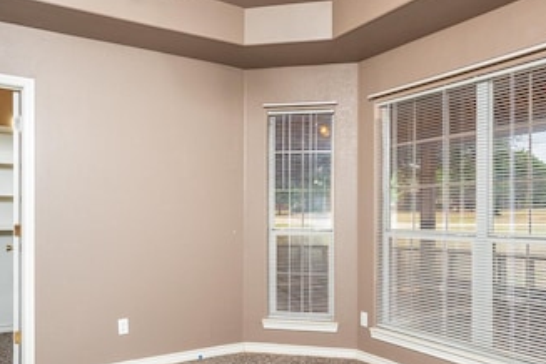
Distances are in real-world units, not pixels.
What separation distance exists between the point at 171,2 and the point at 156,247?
6.05 feet

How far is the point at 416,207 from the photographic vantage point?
368cm

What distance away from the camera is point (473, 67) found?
321 centimetres

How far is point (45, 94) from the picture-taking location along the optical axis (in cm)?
359

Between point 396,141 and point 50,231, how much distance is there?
8.79ft

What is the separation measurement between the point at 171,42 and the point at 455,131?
2196mm

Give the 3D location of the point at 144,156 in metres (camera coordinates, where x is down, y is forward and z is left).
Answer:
(-0.20, 3.93, 1.01)

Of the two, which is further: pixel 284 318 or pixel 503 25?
pixel 284 318

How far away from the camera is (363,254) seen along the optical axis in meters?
4.05

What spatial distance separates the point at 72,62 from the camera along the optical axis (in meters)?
3.69

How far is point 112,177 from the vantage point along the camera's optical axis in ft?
12.4

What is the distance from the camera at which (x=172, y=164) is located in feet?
13.3

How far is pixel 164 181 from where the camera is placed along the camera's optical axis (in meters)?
4.01

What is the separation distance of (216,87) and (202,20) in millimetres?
724

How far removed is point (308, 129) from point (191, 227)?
1325mm

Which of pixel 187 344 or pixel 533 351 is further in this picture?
pixel 187 344

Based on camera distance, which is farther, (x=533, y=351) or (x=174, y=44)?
(x=174, y=44)

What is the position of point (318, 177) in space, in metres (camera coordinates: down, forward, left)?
(-0.03, 4.30, -0.40)

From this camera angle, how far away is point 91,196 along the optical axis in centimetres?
370

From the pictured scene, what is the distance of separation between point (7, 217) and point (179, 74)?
8.11ft

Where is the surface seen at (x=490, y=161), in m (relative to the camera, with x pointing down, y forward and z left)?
(-0.13, 3.14, -1.41)
